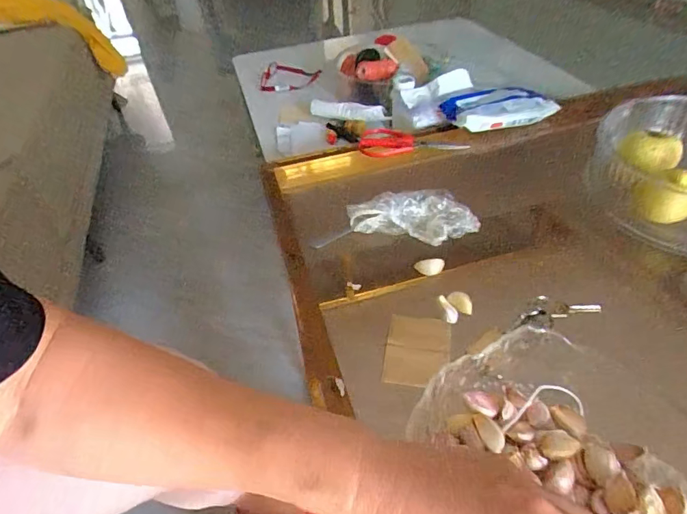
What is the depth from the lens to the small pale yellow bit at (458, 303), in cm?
44.0
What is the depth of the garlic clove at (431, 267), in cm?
47.5
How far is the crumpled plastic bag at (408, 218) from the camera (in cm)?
52.8
